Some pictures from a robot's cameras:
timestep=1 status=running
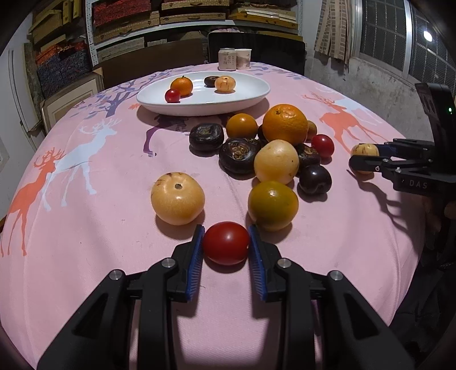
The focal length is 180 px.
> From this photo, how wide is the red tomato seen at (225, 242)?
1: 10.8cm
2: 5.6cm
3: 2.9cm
3
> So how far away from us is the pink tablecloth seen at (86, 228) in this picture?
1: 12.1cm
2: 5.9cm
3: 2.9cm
1
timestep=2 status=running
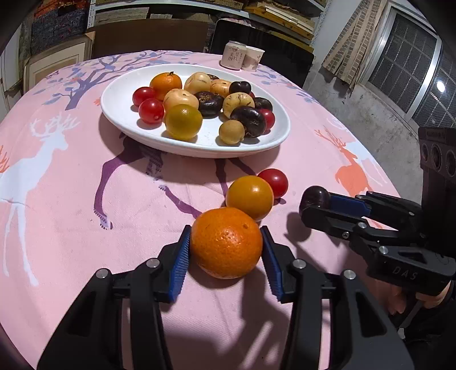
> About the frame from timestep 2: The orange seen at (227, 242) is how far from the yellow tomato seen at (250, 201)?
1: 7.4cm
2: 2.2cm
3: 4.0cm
3
